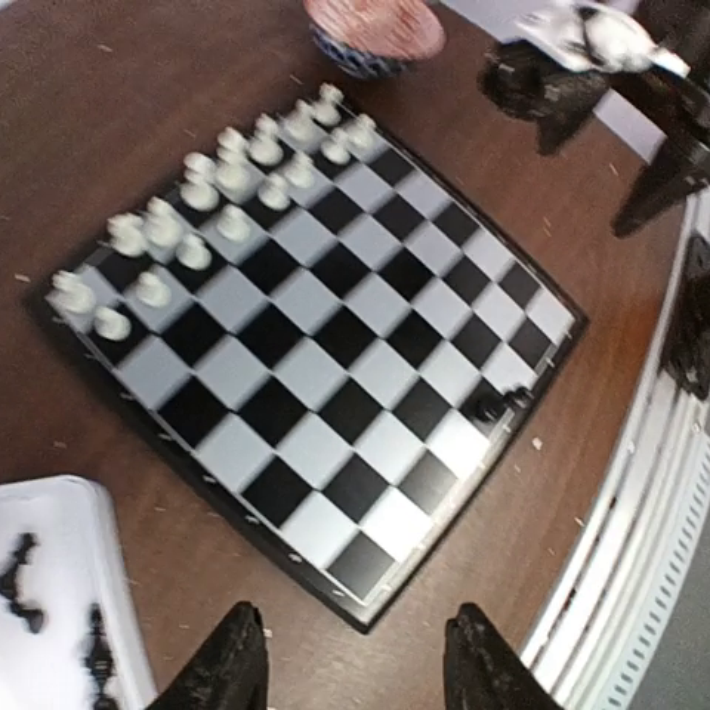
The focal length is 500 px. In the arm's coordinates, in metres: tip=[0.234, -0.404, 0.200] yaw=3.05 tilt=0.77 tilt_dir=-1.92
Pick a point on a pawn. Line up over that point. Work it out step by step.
Pawn: pixel (111, 324)
Going straight down, the gripper lands at: (277, 563)
Error right in the image ≈ -0.102 m
Error up in the image ≈ 0.125 m
Image right, in the arm's axes = (cos(yaw), sin(yaw)) = (cos(3.05), sin(3.05)) = (-0.996, 0.091)
Image up, in the arm's axes = (-sin(yaw), cos(yaw)) = (-0.091, -0.996)
Move = error right × image right + error up × image up = -0.102 × (-0.996, 0.091) + 0.125 × (-0.091, -0.996) = (0.090, -0.134) m
New position = tip + move = (0.234, -0.404) + (0.090, -0.134) = (0.324, -0.538) m
Distance to move = √(0.090² + (-0.134)²) = 0.161 m
Lined up already (within 0.02 m)? 0.161 ≥ 0.02, so no
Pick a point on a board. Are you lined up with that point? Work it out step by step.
Board: pixel (309, 376)
Going straight down, the gripper lands at: (277, 563)
Error right in the image ≈ 0.015 m
Error up in the image ≈ 0.106 m
Image right, in the arm's axes = (cos(yaw), sin(yaw)) = (cos(3.05), sin(3.05)) = (-0.996, 0.091)
Image up, in the arm's axes = (-sin(yaw), cos(yaw)) = (-0.091, -0.996)
Move = error right × image right + error up × image up = 0.015 × (-0.996, 0.091) + 0.106 × (-0.091, -0.996) = (-0.025, -0.104) m
New position = tip + move = (0.234, -0.404) + (-0.025, -0.104) = (0.209, -0.508) m
Distance to move = √((-0.025)² + (-0.104)²) = 0.107 m
Lined up (within 0.02 m)? 0.107 ≥ 0.02, so no
